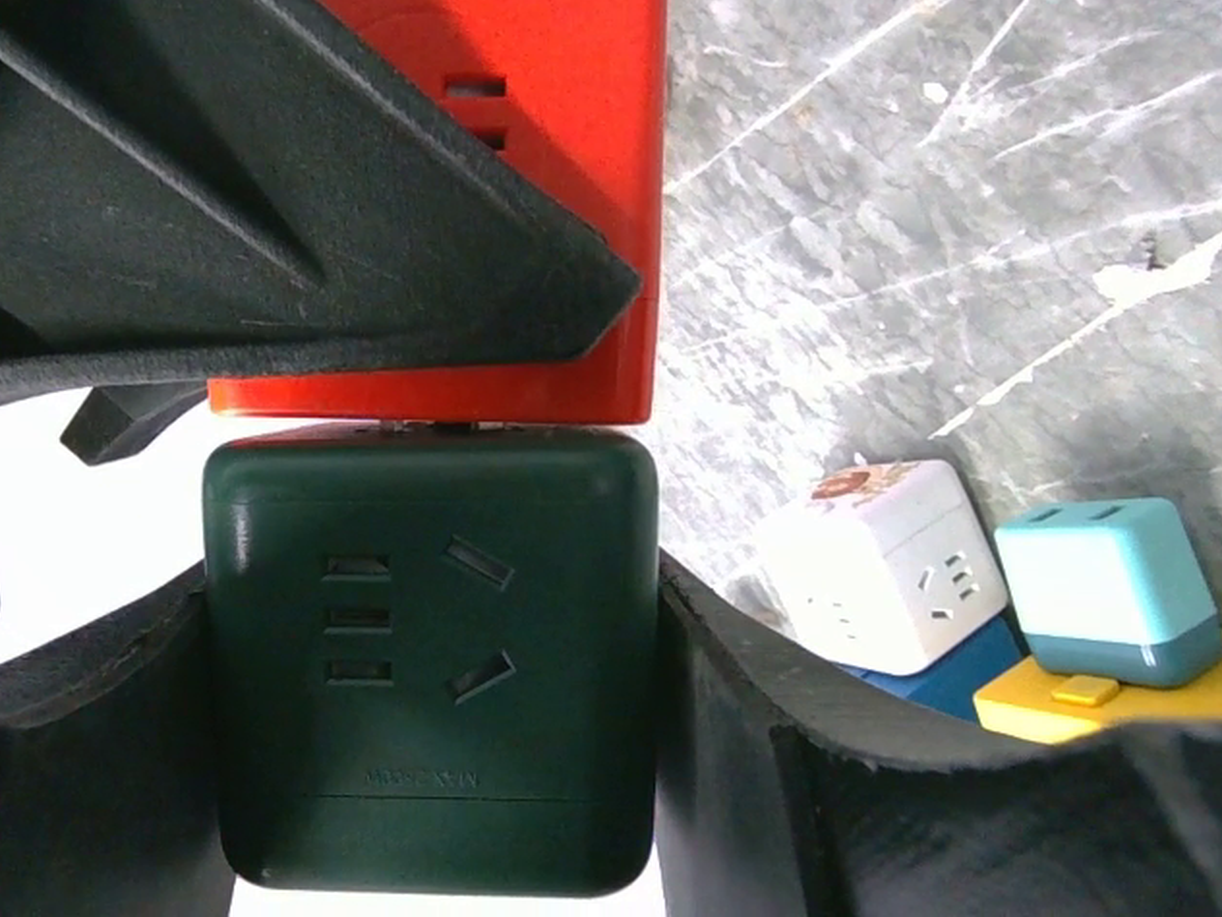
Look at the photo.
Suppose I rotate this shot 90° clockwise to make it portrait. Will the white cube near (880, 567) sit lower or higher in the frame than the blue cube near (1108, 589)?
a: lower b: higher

b: higher

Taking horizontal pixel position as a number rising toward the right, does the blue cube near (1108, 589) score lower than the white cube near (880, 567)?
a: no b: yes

a: no

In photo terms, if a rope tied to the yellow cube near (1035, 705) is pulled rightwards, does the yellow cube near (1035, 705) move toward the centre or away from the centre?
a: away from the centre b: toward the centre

a: away from the centre

